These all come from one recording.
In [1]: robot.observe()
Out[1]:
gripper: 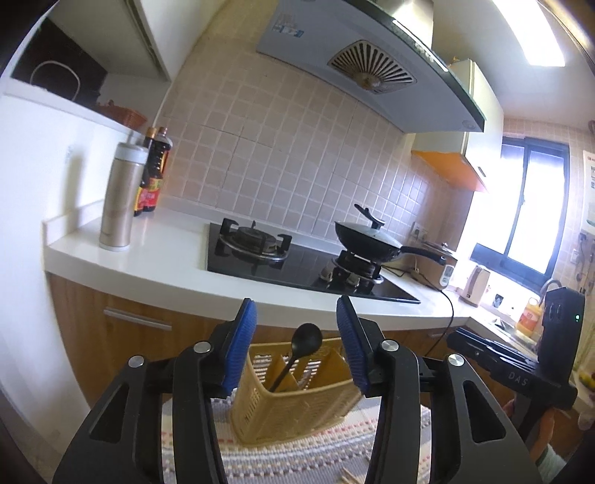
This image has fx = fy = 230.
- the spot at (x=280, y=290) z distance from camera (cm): 47.2
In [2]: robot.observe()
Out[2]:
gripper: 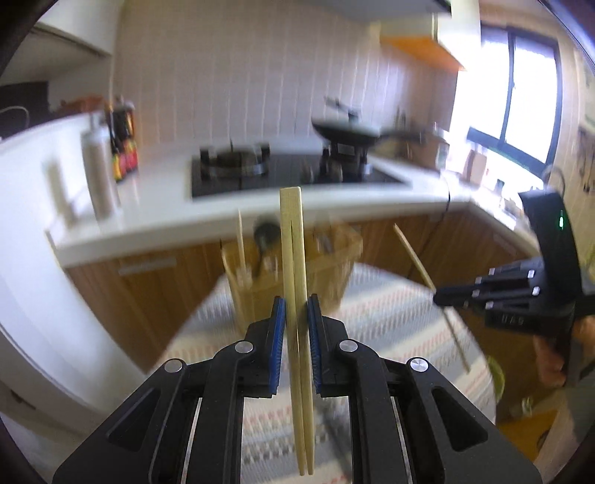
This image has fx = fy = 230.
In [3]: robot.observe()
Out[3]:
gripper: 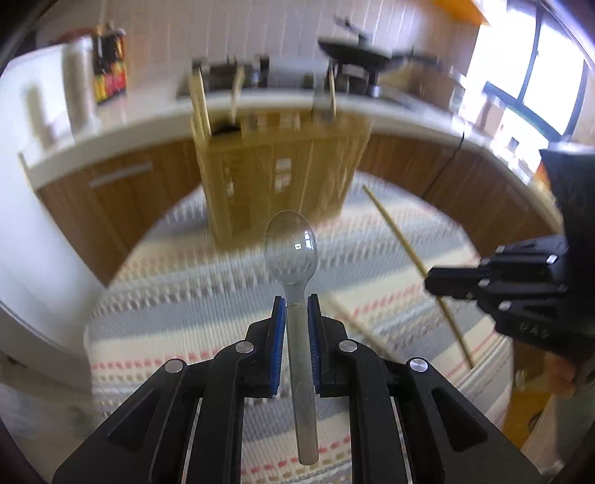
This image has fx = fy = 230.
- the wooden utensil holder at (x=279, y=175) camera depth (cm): 21.3
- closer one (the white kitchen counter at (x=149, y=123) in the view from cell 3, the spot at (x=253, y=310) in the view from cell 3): spot at (x=253, y=310) in the view from cell 3
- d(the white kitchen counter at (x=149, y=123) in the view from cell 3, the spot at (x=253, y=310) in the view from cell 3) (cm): 33.5
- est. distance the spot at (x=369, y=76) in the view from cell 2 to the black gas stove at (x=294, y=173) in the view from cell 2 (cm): 80.4
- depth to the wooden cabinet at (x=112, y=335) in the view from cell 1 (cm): 31.7
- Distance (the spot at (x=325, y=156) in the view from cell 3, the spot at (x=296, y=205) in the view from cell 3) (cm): 6.8
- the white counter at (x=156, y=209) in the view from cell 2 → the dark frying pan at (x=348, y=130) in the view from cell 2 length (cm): 60.4
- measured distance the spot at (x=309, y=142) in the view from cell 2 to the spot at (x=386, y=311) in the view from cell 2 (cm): 87.7
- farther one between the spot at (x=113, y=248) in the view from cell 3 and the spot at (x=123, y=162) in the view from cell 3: spot at (x=113, y=248) in the view from cell 3
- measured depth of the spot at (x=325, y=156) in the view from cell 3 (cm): 21.9
